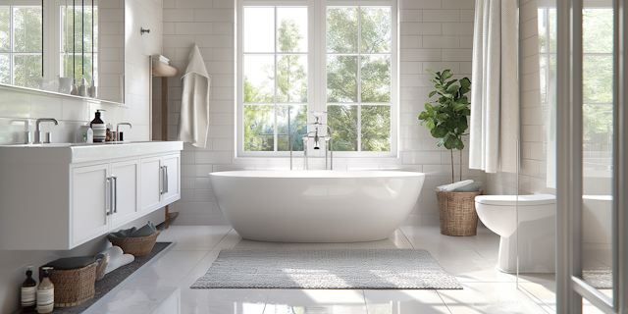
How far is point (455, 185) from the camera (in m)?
4.422
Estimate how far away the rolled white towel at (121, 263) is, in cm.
320.9
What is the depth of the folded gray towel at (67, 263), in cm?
257.0
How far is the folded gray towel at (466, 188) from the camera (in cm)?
442.2
